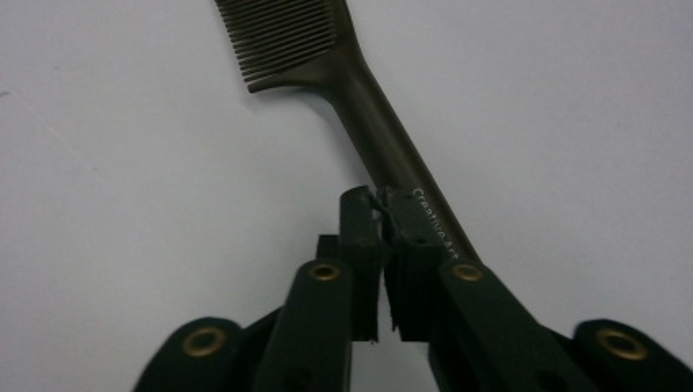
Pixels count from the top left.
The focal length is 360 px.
Under 30 cm from the camera, pixel (549, 216)? Reply YES or NO. Answer: YES
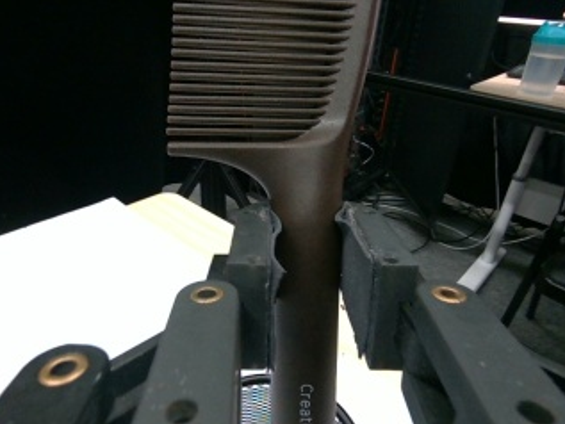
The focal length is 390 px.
Under 62 cm from the camera, pixel (8, 243)? Reply YES or NO. Answer: YES
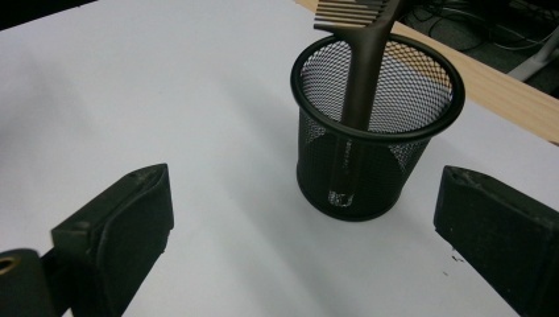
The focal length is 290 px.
Under 10 cm from the camera, pixel (419, 101)? Reply YES or NO. Answer: NO
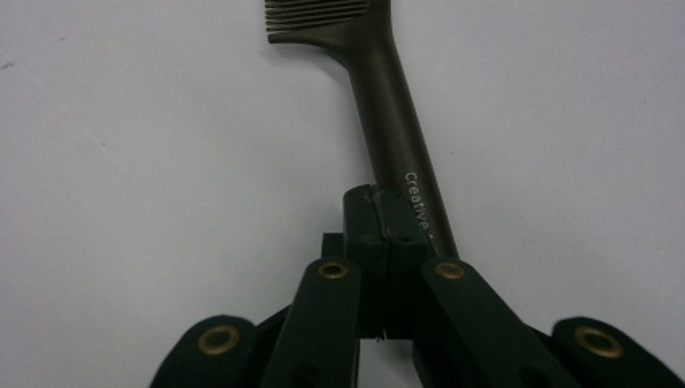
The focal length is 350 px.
Under 8.3 cm from the camera, pixel (603, 209)? Reply YES or NO. Answer: NO
